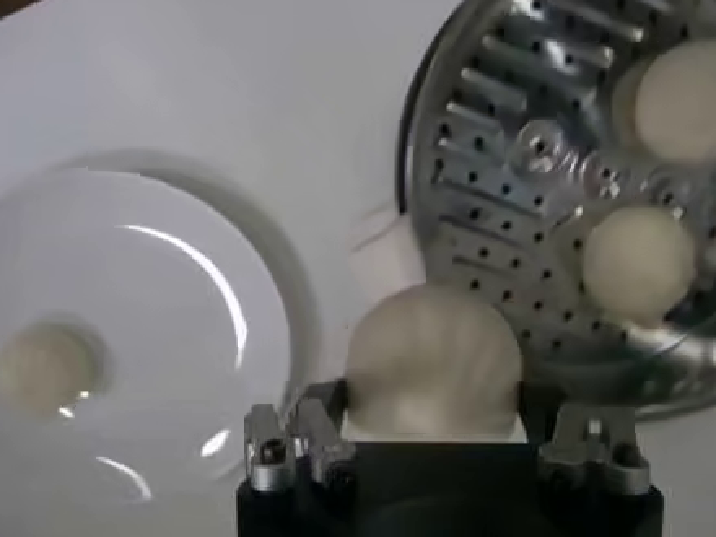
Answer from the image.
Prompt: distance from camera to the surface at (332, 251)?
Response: 0.513 m

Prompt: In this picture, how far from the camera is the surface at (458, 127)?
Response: 0.347 m

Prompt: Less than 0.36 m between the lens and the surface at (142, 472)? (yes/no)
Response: no

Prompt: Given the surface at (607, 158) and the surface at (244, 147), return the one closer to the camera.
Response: the surface at (607, 158)

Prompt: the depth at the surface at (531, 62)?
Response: 0.338 m

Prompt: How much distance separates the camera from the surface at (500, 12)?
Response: 0.327 m

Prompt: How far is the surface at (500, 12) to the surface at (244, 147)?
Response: 0.258 m

